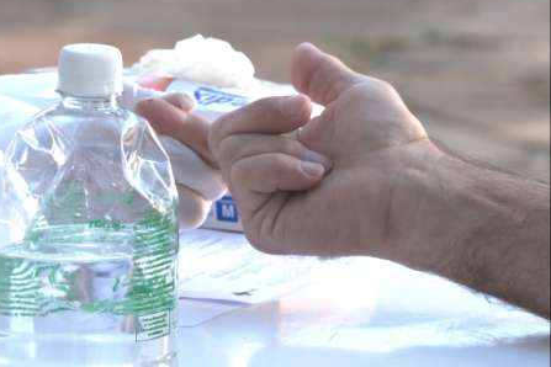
Hey, how wide's the white bottle cap at x=90, y=70? I need it in centimetres. Maybe 2.8 cm.
